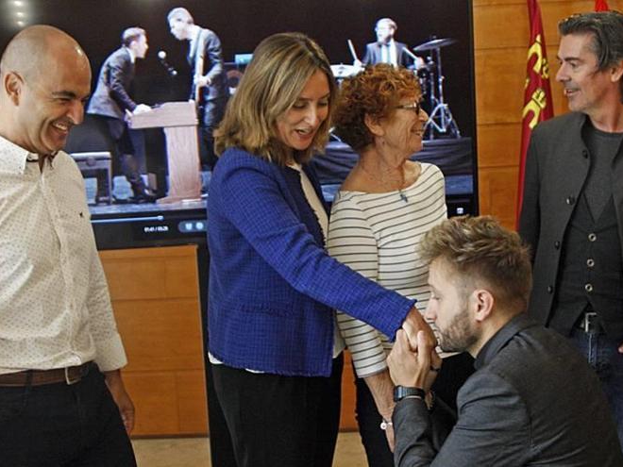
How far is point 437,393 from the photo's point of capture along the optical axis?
2343 millimetres

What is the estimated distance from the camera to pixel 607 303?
2599 mm

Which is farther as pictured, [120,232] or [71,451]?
[120,232]

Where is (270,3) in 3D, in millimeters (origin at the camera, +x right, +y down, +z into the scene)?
(-141, -790, 3431)

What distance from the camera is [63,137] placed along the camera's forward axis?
7.14ft

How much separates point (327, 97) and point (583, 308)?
0.94m

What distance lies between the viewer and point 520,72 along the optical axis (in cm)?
426

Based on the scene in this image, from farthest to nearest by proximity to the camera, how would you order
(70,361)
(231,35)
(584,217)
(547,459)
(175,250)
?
(175,250) → (231,35) → (584,217) → (70,361) → (547,459)

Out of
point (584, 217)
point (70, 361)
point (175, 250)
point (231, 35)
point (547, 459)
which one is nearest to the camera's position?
point (547, 459)

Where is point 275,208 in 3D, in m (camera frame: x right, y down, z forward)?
(-0.07, -0.05, 2.07)

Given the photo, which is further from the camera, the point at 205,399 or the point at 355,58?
the point at 205,399

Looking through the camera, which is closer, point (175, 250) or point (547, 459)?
point (547, 459)

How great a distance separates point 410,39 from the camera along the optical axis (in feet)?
11.4

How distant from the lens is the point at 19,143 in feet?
6.97

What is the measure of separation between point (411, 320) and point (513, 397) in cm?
31

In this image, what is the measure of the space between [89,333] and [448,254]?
35.5 inches

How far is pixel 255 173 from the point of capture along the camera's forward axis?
2117 millimetres

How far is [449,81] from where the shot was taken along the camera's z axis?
11.4ft

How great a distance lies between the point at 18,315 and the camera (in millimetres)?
2091

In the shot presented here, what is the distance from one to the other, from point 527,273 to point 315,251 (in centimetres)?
42

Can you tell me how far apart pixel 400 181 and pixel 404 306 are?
0.48 metres

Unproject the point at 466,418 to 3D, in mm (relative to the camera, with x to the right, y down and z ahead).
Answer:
(279, 333, 1789)

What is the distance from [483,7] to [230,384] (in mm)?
2577
